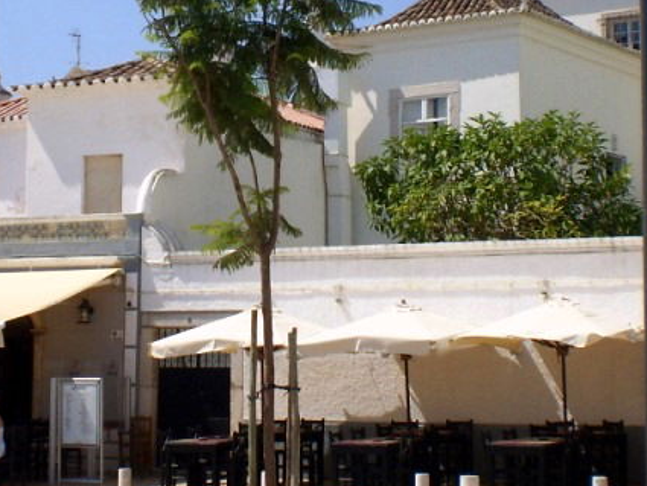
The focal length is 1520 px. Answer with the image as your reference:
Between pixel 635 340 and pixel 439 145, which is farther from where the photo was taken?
pixel 439 145

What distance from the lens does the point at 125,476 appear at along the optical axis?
1950 cm

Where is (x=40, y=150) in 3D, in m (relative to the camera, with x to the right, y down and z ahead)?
(-5.06, -1.66, 26.94)

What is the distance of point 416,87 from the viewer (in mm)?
28418

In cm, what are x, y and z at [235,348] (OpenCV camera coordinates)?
(-115, 136, 1989)

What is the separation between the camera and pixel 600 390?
20.8 meters

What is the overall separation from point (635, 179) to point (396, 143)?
19.3ft

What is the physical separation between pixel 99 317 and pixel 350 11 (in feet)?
46.0

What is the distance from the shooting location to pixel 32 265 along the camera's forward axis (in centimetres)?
2436

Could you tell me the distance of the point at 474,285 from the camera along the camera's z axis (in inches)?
845

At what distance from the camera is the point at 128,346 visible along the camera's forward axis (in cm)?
2375

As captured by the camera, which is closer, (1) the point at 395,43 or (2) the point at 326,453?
(2) the point at 326,453

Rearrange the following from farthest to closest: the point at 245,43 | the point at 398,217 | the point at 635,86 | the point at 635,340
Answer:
the point at 635,86, the point at 398,217, the point at 635,340, the point at 245,43

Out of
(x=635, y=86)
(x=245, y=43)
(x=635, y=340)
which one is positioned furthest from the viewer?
(x=635, y=86)

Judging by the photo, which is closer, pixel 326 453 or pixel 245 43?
pixel 245 43

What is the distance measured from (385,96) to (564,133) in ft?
15.5

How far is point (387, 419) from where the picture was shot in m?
22.0

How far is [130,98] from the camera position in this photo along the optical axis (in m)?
26.2

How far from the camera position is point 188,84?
36.4 feet

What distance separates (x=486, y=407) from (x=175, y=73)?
11.4 metres

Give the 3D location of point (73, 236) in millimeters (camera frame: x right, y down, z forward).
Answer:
(-4000, -99, 24269)

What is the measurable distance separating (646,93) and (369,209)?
11.0 metres

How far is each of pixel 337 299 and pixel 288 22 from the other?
38.3 feet
